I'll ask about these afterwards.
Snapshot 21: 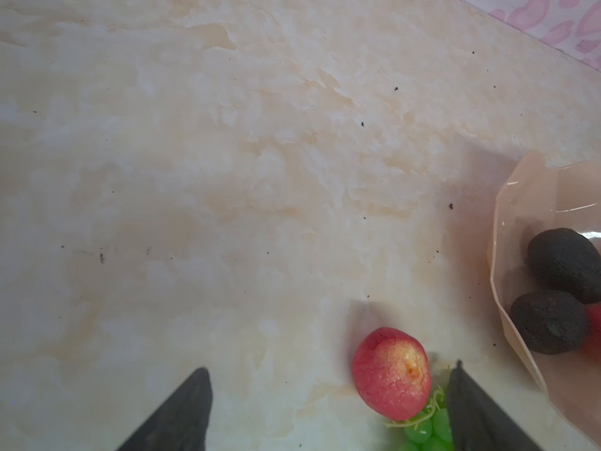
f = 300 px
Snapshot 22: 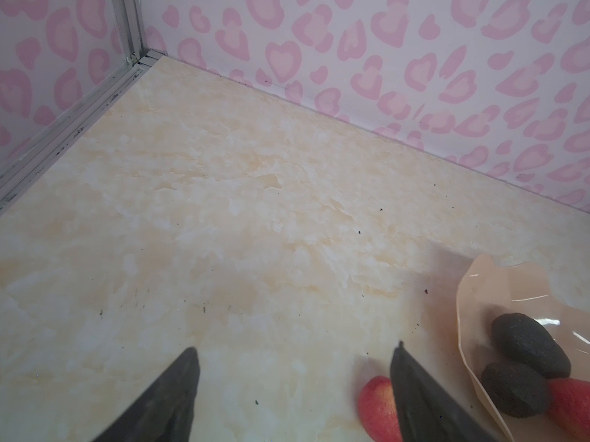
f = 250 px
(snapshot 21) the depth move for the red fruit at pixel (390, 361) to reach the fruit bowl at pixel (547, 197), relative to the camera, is farther
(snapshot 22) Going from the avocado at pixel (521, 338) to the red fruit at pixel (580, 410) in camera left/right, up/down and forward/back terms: 3.0 cm right, 5.6 cm down and 3.6 cm back.
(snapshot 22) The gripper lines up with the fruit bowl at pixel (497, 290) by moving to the right.
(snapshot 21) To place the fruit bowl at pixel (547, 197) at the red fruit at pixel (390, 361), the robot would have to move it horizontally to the left in the image.
